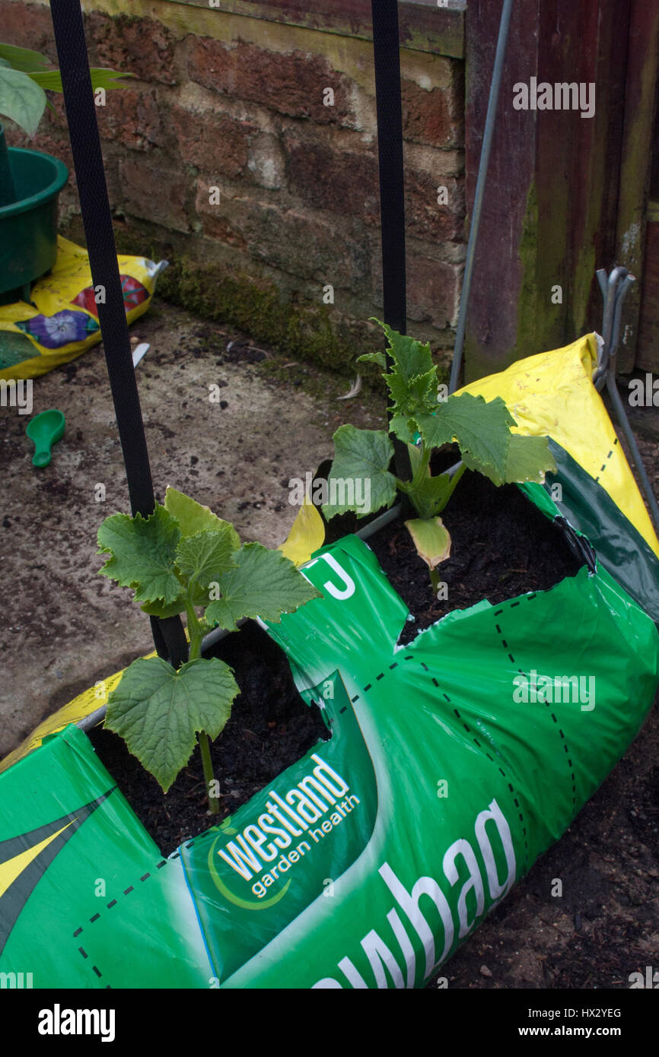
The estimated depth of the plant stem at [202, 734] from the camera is 1.57 m.
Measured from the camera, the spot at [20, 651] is 2.32 m away.
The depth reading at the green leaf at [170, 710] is 1.47 m.
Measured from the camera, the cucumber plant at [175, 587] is 1.52 m away.
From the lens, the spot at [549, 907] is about 1.82 m away.
